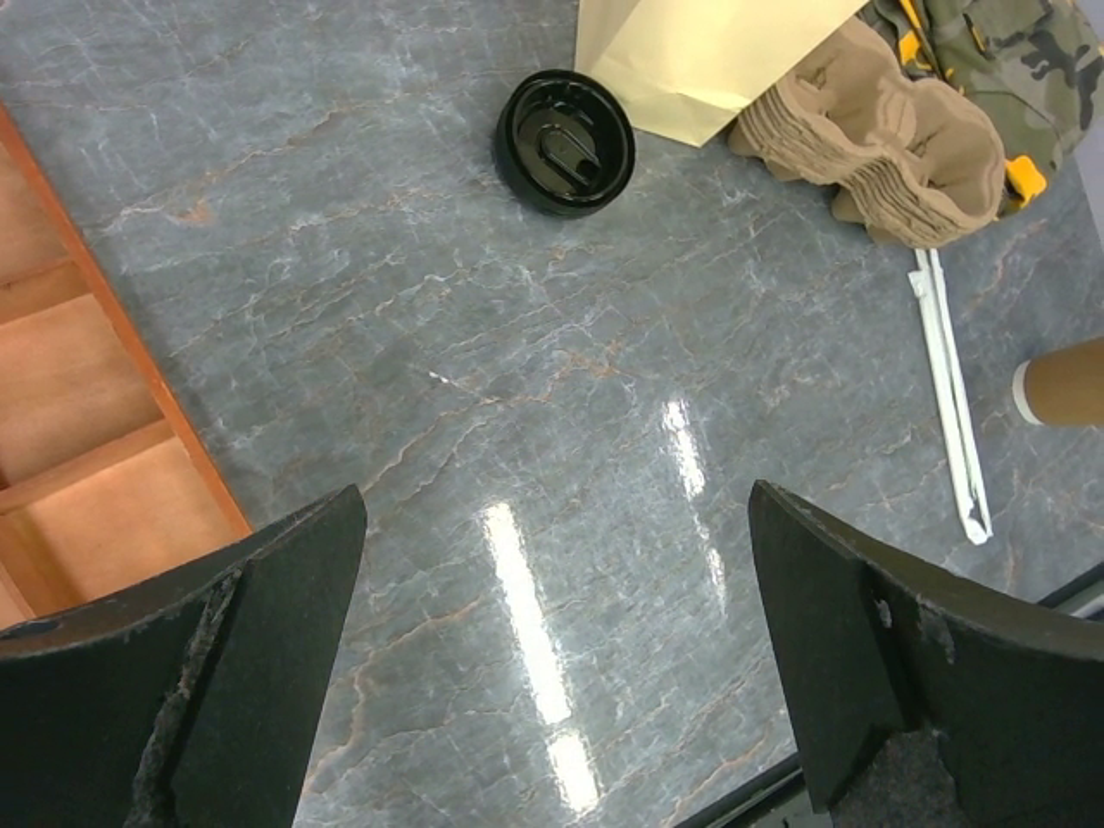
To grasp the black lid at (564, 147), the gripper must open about 3.5in.
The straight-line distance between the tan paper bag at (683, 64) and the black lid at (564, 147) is 3.5in.
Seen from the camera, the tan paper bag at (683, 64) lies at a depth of 16.4in.
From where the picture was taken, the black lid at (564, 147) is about 17.3in away.
